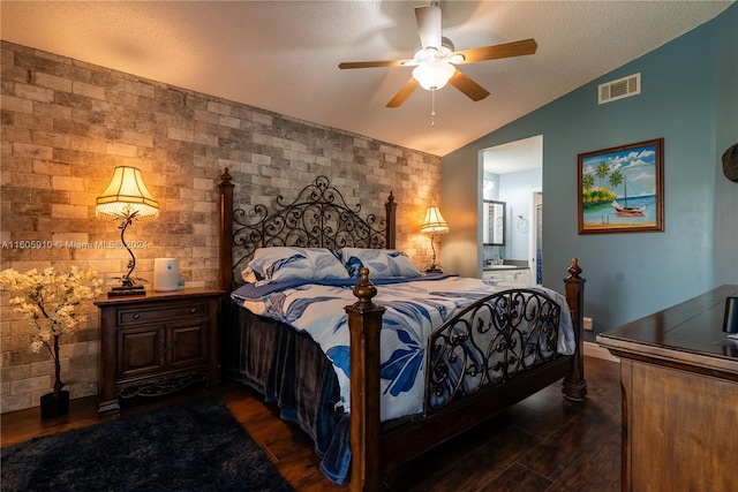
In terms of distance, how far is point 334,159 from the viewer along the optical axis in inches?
154

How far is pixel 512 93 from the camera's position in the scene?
142 inches

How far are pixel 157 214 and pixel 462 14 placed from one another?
8.97ft

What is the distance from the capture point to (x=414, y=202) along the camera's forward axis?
477cm

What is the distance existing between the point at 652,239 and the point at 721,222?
0.49m

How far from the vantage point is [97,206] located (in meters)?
2.38

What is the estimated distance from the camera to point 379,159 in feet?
14.3

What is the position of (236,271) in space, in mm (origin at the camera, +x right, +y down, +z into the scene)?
(-1244, 239, 3191)

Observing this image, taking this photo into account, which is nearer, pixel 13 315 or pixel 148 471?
pixel 148 471

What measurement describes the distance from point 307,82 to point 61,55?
175cm

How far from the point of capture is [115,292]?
232 cm

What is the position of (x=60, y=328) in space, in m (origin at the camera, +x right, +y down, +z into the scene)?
(-1.96, 0.53, 2.15)

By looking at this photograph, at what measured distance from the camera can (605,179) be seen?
138 inches

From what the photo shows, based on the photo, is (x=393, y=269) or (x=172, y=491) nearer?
(x=172, y=491)

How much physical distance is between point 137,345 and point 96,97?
6.14 feet

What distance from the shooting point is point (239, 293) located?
8.94 ft

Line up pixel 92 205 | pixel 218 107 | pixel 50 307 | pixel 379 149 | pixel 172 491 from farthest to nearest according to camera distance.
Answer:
pixel 379 149 > pixel 218 107 > pixel 92 205 > pixel 50 307 > pixel 172 491

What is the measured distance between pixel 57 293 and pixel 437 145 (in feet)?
14.0

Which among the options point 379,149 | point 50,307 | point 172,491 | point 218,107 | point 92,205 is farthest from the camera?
point 379,149

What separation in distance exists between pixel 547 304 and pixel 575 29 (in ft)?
7.39

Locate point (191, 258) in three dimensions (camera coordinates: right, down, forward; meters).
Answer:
(-1.54, 0.11, 2.94)

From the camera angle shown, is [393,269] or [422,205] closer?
[393,269]

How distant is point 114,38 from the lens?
2.30 m
